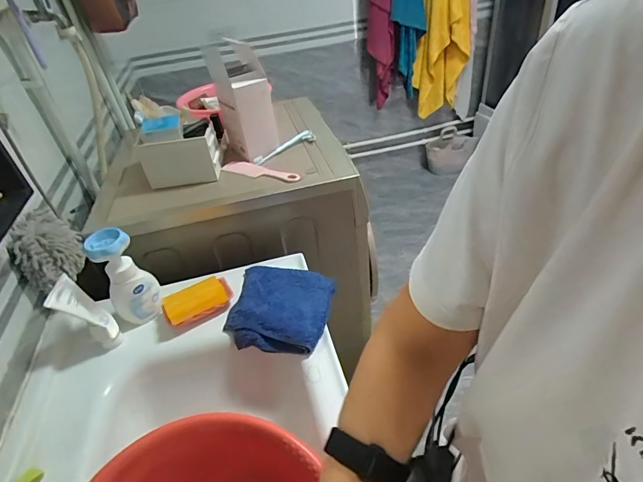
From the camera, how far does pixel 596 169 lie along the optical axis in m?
0.193

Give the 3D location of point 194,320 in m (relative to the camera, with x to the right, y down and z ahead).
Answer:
(-0.238, 0.149, 0.728)

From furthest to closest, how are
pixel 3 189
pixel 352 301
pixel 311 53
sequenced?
pixel 311 53 > pixel 352 301 > pixel 3 189

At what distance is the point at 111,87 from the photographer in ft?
4.077

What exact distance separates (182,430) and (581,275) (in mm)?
493

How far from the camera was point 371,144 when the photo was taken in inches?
101.84

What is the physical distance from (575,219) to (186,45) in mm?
1872

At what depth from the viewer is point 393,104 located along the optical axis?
2.431 m

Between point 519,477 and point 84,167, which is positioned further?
point 84,167

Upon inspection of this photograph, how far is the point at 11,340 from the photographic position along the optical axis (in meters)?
0.637

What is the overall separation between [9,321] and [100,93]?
80.2cm

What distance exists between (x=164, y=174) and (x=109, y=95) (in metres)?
0.566

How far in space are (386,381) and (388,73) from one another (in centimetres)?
224.0

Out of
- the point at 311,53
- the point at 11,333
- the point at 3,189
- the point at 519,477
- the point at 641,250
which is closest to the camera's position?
the point at 641,250

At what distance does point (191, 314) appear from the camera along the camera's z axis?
0.714m

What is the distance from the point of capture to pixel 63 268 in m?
0.712

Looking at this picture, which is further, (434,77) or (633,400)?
(434,77)

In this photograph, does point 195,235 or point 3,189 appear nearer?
point 3,189

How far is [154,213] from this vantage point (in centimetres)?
81.2

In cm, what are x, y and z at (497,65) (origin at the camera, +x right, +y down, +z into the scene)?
(108.2, -108.2, 238.6)

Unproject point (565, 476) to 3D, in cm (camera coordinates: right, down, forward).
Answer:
(15.4, 14.9, 24.5)

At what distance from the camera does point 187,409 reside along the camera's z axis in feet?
2.274

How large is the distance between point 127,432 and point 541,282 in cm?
68.2
